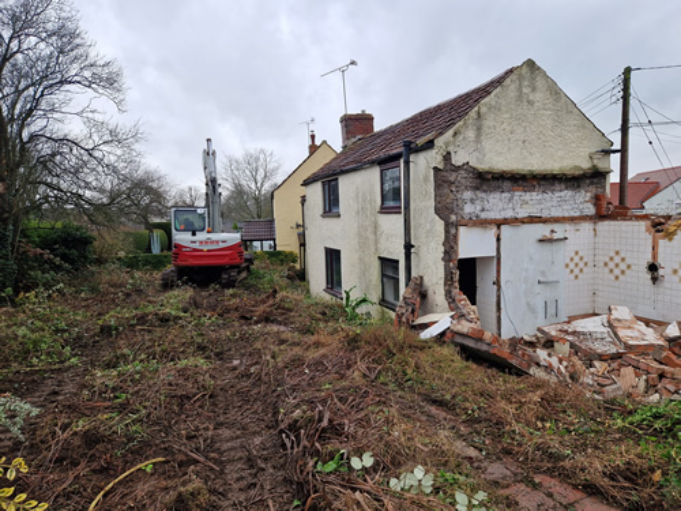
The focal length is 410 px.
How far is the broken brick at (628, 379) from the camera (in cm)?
595.3
